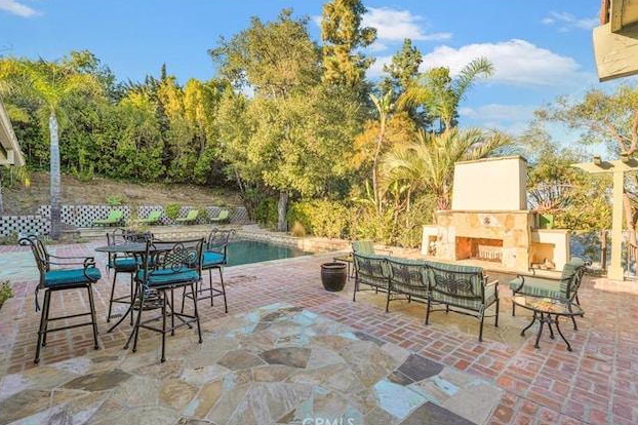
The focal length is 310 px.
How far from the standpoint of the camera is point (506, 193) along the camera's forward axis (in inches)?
282

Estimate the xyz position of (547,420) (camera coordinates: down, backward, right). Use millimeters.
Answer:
(1390, -2043, 1528)

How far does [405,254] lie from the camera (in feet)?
28.4

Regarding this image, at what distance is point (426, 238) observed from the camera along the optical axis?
8.74 metres

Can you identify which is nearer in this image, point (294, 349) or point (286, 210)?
point (294, 349)

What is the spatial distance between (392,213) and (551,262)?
449cm

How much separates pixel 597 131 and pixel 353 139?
726cm

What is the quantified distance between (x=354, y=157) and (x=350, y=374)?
32.2ft

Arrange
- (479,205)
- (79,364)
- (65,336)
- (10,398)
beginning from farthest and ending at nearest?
(479,205) > (65,336) > (79,364) > (10,398)

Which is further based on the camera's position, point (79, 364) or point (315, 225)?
point (315, 225)

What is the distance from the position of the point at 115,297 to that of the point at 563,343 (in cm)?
594

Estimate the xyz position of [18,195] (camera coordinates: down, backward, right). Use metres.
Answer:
(-0.75, -13.52, -13.21)

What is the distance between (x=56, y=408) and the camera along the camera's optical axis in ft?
6.95

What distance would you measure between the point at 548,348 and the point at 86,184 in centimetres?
1968

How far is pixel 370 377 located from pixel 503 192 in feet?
20.8

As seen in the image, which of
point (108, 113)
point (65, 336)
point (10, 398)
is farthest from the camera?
point (108, 113)

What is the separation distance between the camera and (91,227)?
46.4 feet

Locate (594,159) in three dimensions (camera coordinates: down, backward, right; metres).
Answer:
(-1.06, -6.13, 5.50)

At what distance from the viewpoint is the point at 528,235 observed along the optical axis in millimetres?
6851

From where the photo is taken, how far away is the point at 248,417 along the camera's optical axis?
6.73ft

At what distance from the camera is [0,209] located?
11.6 metres

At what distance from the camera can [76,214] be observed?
14.1 metres

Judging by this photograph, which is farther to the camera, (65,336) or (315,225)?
(315,225)
